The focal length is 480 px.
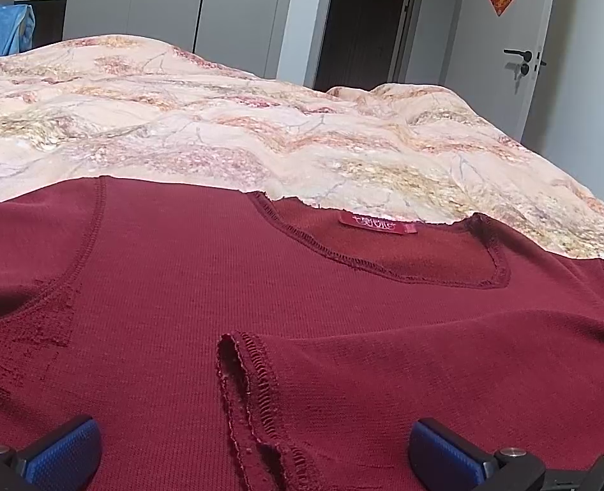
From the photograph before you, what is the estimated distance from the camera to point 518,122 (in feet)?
6.51

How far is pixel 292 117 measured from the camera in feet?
2.43

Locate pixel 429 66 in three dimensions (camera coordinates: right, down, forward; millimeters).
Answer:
(1042, -1460, 3585)

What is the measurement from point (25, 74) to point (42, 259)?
3.310 ft

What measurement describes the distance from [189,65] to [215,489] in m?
1.40

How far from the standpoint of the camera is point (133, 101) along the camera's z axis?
0.66 meters

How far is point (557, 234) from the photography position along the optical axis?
0.43 meters

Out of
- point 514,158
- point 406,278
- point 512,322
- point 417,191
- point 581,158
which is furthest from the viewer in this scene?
point 581,158

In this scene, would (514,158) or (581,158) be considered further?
(581,158)

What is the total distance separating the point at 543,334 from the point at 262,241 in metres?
0.15

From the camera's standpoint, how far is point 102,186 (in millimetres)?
271

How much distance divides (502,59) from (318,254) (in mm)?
2300

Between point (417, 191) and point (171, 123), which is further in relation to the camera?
point (171, 123)

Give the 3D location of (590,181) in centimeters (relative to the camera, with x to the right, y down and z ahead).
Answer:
(133.1, -33.4, 189.4)

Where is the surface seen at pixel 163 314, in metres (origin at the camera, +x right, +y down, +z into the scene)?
(-0.052, 0.025, 0.172)

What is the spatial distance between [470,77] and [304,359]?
8.591 feet

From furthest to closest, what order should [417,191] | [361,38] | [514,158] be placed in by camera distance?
[361,38]
[514,158]
[417,191]

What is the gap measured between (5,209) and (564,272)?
352 mm

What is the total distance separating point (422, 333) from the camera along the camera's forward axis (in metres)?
0.18

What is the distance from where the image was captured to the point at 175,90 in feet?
2.82

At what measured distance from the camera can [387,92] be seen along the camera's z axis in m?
1.43

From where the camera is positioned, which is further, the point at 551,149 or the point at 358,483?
the point at 551,149

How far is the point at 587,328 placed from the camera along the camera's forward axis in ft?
0.68
